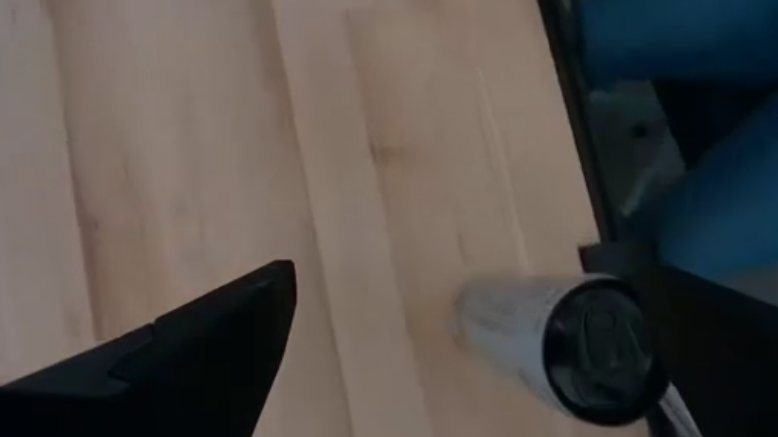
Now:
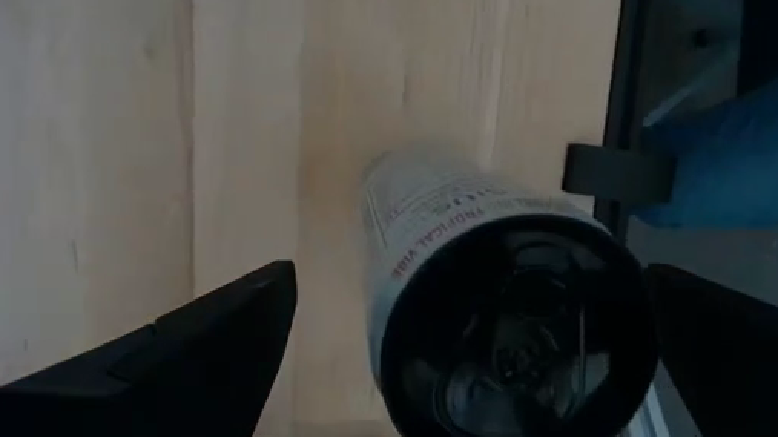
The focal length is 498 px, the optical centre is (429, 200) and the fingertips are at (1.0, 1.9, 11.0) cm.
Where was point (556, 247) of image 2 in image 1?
[602, 296]
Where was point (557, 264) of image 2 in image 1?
[606, 303]
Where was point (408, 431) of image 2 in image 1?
[575, 413]
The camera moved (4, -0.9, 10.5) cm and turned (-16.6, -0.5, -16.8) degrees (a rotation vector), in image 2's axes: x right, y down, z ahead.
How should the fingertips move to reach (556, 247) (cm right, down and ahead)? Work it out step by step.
Match in image 1: (602, 296)
Lens distortion: small
Without the rotation = (602, 296) rotated by (16.6, 0.5, 16.8) degrees = (589, 198)
Shift in y = 198 − 247 = -49 px
Pixels from centre = 198 − 200 = -2 px
Depth = (focal length × move down − pixels from centre × move ahead) ÷ shift = (498 × (-0.9) − (-2) × 10.5) ÷ (-49) = (-448.2 − (-21)) ÷ (-49) = -427.2 ÷ (-49) = 8.7 cm
Right of the camera = (x − centre x) × depth ÷ focal length = (556 − 429) × 8.7 ÷ 498 = 2.2 cm
Down from the camera = (y − centre y) × depth ÷ focal length = (247 − 200) × 8.7 ÷ 498 = 0.8 cm
From the fingertips = (right, down, depth) − fingertips = (2.2, 0.8, 8.7) − (1.0, 1.9, 11.0) = (1.2, -1.1, -2.3) cm
Between the fingers? maybe
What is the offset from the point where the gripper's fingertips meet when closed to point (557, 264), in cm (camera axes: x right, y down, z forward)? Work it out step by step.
Match in image 1: (606, 303)
Lens distortion: small
Without the rotation = (606, 303) rotated by (16.6, 0.5, 16.8) degrees = (590, 205)
Shift in y = 205 − 264 = -59 px
Pixels from centre = 205 − 200 = 5 px
Depth = (focal length × move down − pixels from centre × move ahead) ÷ shift = (498 × (-0.9) − 5 × 10.5) ÷ (-59) = (-448.2 − 52.5) ÷ (-59) = -500.7 ÷ (-59) = 8.5 cm
Right of the camera = (x − centre x) × depth ÷ focal length = (557 − 429) × 8.5 ÷ 498 = 2.2 cm
Down from the camera = (y − centre y) × depth ÷ focal length = (264 − 200) × 8.5 ÷ 498 = 1.1 cm
From the fingertips = (right, down, depth) − fingertips = (2.2, 1.1, 8.5) − (1.0, 1.9, 11.0) = (1.2, -0.8, -2.5) cm
Between the fingers? maybe
